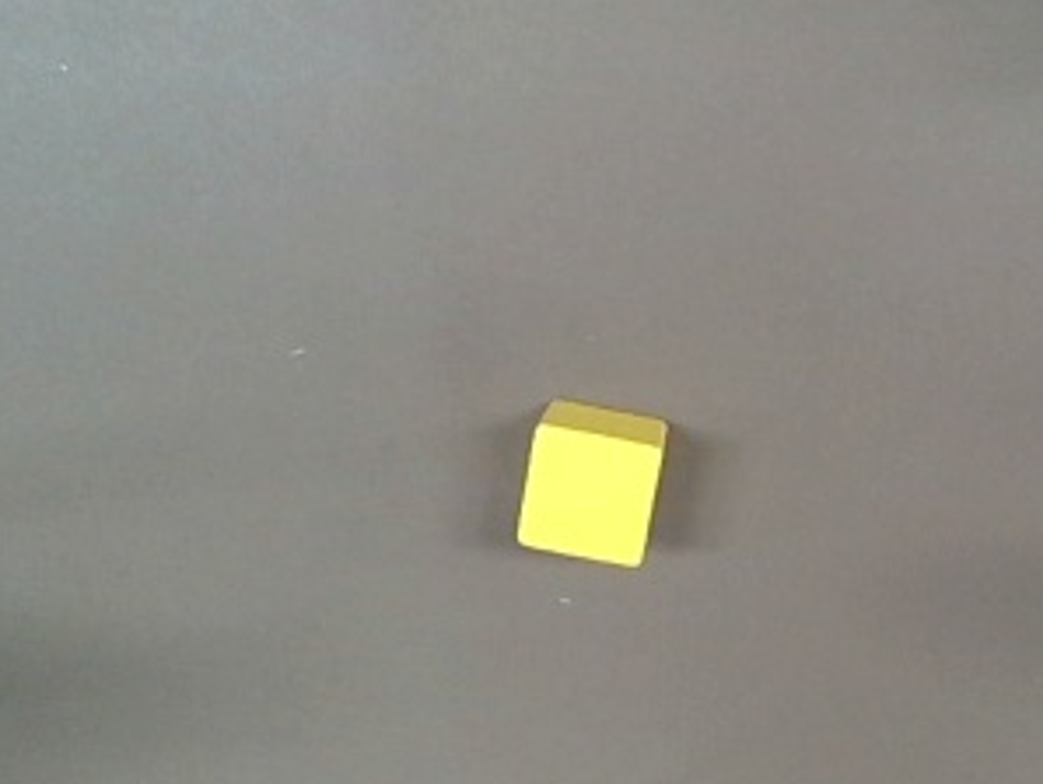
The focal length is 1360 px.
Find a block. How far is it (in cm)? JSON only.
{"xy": [593, 491], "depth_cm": 52.3}
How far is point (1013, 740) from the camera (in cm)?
59.6
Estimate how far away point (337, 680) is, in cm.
59.2
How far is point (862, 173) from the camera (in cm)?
54.9
